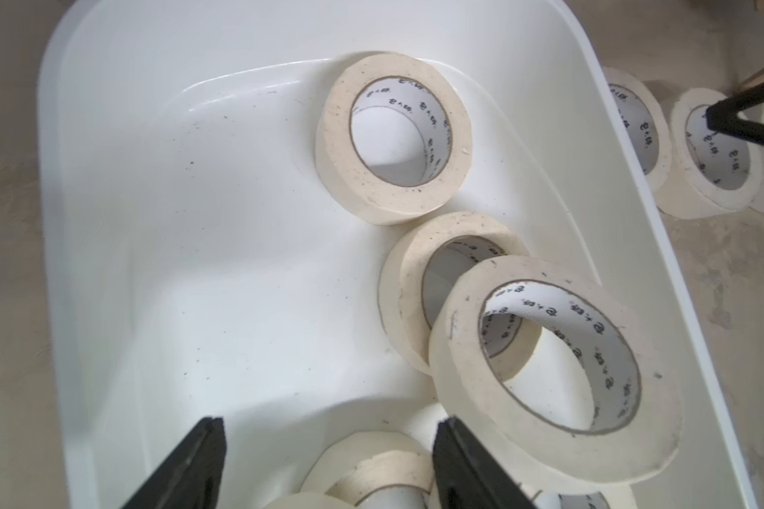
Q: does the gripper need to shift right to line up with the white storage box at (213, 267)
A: nope
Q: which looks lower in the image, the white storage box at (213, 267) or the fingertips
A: the fingertips
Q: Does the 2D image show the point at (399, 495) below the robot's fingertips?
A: yep
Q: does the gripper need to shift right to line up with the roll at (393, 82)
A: yep
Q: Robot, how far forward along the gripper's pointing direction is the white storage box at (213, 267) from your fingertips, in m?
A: 0.135 metres
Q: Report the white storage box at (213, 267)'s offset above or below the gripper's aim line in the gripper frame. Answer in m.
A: 0.027 metres down
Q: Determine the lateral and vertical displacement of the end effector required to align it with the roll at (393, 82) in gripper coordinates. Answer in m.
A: 0.044 metres right, then 0.077 metres up
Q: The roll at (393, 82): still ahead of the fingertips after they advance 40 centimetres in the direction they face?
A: nope
